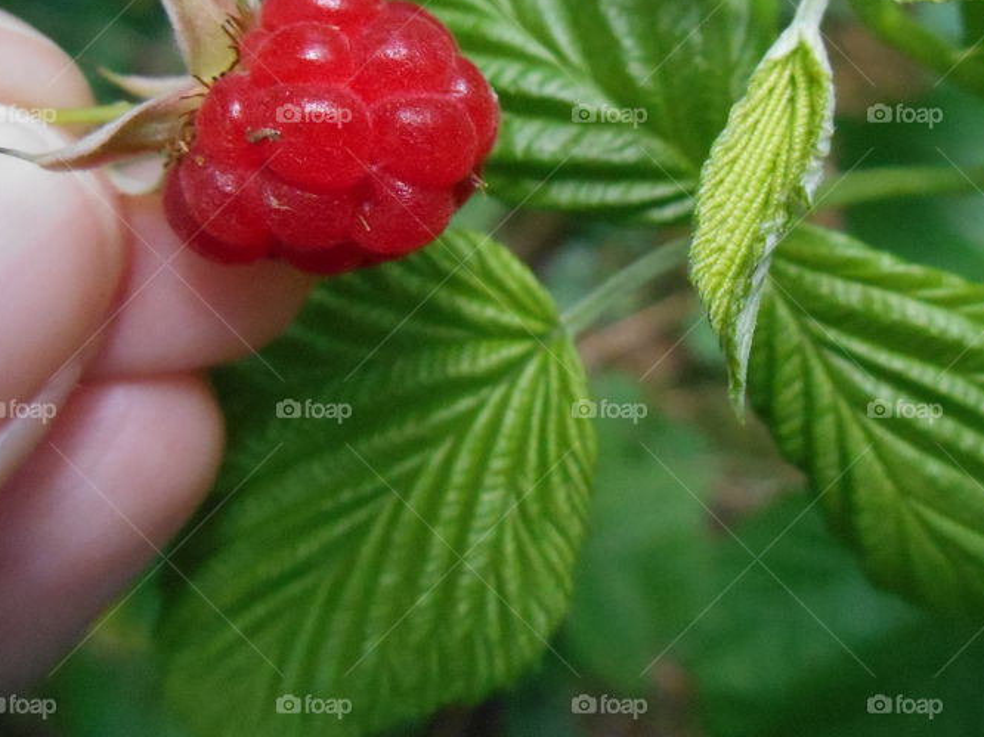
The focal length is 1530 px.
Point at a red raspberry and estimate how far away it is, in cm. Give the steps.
Pixel: (333, 133)
Endpoints: (182, 237), (457, 48)
Span in pixels = sqrt((457 - 182)^2 + (237 - 48)^2) = 334 px
Physical span: about 1.7 cm
Depth = focal length * physical span / span in pixels = 1530 * 1.7 / 334 = 7.8 cm
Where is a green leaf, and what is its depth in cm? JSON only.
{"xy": [548, 6], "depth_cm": 9.3}
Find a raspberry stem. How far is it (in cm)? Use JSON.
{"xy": [86, 114], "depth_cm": 8.1}
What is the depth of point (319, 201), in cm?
7.7
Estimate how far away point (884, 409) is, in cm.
8.9
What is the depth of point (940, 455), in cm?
9.0
